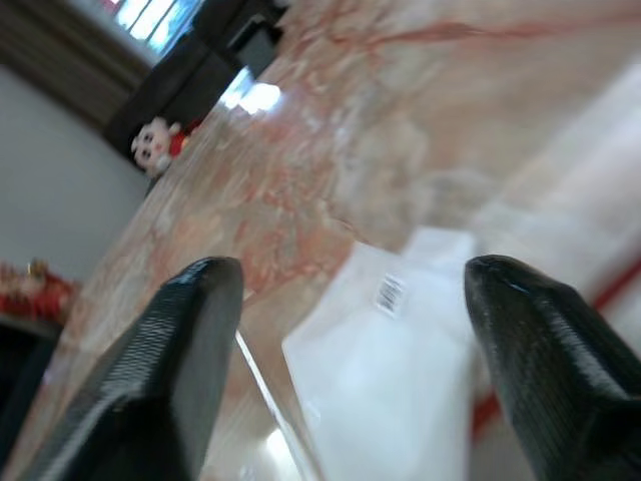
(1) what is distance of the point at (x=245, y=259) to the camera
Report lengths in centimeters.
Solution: Estimated at 32.3 cm.
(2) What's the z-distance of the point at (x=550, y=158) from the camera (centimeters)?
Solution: Roughly 15.6 cm from the viewpoint.
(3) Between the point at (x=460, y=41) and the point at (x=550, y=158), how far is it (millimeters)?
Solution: Around 123 mm.
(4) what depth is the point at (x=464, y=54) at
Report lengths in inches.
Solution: Somewhere near 9.2 in.
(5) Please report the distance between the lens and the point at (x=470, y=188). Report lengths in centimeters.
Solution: I'd say 17.9 cm.
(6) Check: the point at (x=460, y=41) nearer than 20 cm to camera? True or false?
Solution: False.
